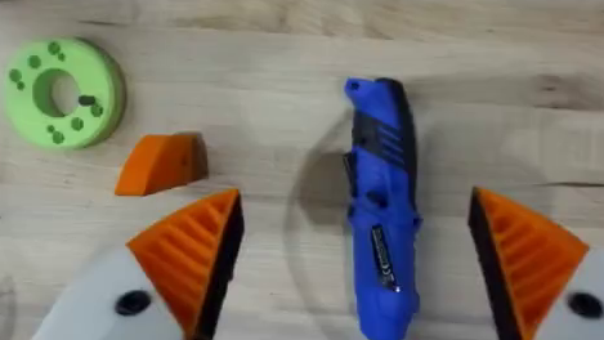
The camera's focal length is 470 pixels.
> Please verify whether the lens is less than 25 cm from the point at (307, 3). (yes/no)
No
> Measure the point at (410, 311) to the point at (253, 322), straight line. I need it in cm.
~14 cm
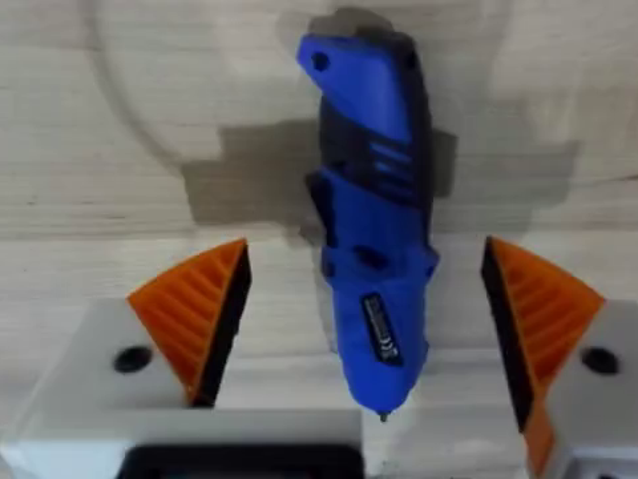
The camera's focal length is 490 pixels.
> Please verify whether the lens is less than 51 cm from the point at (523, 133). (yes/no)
Yes
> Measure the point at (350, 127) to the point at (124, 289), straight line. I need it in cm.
~16 cm
